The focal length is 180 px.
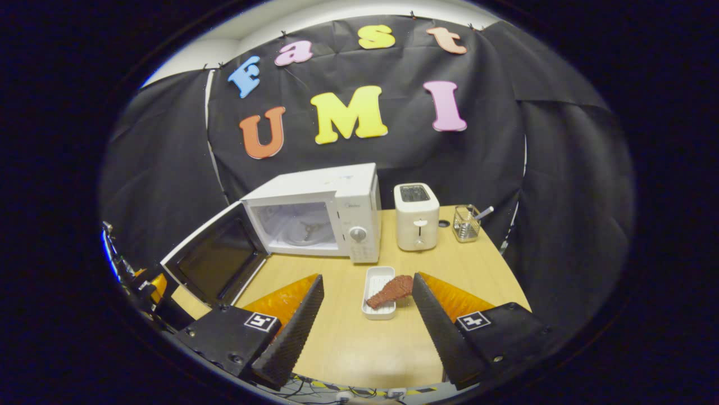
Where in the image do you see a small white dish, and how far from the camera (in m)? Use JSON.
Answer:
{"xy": [377, 281], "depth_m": 0.422}

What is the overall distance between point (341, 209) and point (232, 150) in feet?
3.233

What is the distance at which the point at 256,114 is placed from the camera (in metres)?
0.755

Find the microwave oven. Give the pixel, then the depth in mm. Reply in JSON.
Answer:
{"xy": [314, 216], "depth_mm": 679}

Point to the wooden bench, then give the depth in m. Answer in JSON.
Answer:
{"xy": [359, 337], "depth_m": 0.281}

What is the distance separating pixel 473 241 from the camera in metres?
0.498

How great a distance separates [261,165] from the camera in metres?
0.894

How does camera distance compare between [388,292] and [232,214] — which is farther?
[232,214]

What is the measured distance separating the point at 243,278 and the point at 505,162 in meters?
1.226

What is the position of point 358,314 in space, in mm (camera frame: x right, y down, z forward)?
(-11, 275, 345)

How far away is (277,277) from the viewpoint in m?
0.484

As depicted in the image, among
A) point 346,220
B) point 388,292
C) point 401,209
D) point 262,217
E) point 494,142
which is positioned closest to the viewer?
point 388,292

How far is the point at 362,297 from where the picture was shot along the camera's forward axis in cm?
39.2

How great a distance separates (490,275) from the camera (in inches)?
13.85

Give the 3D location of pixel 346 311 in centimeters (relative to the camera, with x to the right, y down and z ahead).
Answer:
(-3.7, 27.5, 35.4)

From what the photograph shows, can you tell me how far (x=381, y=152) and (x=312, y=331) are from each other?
0.811m

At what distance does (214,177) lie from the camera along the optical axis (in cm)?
89.9

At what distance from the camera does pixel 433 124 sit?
69.3cm

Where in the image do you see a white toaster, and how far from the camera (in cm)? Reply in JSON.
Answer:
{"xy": [417, 216], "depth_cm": 47.2}

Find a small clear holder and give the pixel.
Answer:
(466, 223)

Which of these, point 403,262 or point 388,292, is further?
point 403,262

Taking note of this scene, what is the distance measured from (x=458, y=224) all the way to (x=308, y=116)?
84.3cm
